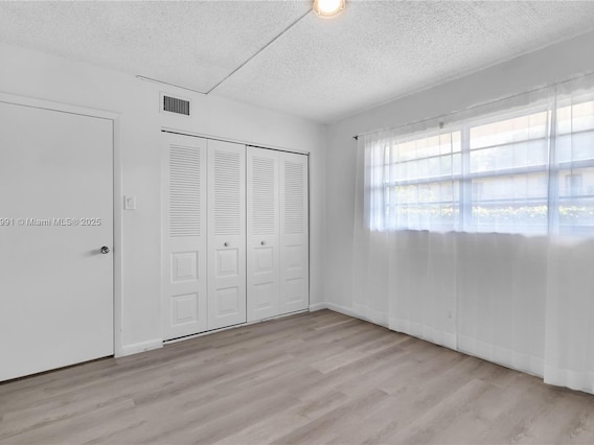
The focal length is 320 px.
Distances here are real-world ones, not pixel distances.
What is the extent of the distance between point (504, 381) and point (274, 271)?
2.62 m

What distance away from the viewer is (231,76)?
3.13 metres

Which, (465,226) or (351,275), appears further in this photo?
(351,275)

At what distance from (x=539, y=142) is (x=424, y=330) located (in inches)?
80.0

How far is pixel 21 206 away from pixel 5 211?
103mm

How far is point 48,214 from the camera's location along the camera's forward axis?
271 centimetres

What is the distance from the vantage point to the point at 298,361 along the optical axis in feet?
9.41

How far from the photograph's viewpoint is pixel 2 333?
254 cm

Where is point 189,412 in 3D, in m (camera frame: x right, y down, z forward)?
(-0.71, 1.25, 2.13)

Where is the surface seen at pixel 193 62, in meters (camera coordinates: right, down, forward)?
(-0.90, -1.41, 2.84)

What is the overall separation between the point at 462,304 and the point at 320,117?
9.28ft

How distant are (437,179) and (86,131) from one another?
3.30 m

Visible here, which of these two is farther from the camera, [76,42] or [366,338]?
[366,338]

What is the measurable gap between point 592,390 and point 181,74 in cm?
421

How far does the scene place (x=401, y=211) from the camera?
139 inches

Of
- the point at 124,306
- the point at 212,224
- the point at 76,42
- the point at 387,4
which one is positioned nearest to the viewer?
the point at 387,4

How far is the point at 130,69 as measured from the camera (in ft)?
9.81

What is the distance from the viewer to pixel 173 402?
224 centimetres

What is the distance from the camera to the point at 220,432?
1918 mm

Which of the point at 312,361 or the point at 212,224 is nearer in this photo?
the point at 312,361

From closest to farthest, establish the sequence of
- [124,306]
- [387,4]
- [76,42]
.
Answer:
[387,4]
[76,42]
[124,306]

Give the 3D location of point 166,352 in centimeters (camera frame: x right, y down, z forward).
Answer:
(-125, 126, 312)

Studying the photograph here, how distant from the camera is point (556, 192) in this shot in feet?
7.88
